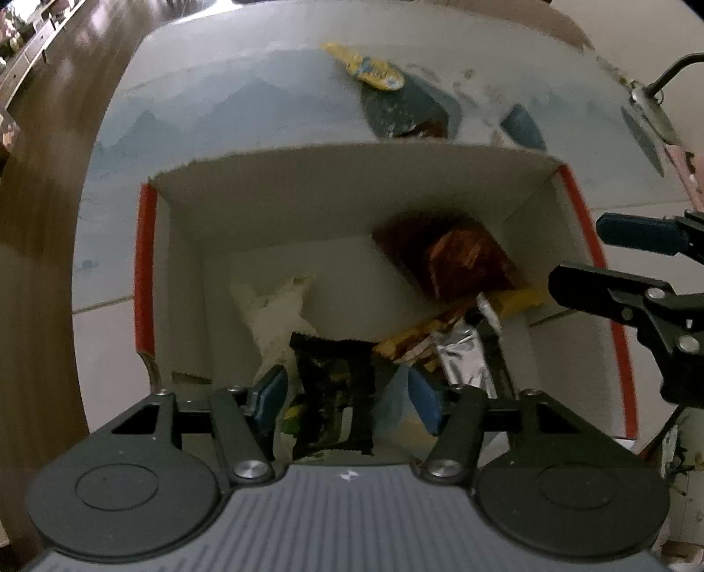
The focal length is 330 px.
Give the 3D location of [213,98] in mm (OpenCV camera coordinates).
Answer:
(-141, -203, 277)

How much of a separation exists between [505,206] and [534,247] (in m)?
0.04

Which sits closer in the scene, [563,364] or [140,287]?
[140,287]

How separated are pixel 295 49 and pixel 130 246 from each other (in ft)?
0.95

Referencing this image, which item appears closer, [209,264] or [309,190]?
[309,190]

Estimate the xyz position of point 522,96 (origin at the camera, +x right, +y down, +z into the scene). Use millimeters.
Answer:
(237, -271, 345)

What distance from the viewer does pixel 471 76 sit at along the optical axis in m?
0.34

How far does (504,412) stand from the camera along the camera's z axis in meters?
0.08

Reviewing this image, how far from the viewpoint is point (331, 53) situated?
0.31 m

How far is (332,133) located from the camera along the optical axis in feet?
0.92

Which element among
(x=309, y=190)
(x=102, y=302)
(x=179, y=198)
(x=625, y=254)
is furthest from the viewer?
(x=625, y=254)

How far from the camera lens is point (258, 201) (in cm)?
18.7

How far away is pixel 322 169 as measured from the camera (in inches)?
6.78

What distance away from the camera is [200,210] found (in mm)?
179

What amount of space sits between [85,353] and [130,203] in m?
0.14

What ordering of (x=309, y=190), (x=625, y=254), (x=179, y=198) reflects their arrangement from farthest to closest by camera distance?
(x=625, y=254) → (x=309, y=190) → (x=179, y=198)

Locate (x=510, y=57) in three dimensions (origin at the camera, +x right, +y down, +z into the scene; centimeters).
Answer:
(25.4, -37.4, 37.3)

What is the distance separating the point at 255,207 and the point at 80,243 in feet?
0.62

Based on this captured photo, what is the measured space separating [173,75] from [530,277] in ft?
1.41

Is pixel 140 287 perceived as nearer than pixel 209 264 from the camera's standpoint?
Yes

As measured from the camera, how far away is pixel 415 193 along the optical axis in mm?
210

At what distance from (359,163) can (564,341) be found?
19.5 centimetres

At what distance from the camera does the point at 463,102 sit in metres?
0.32
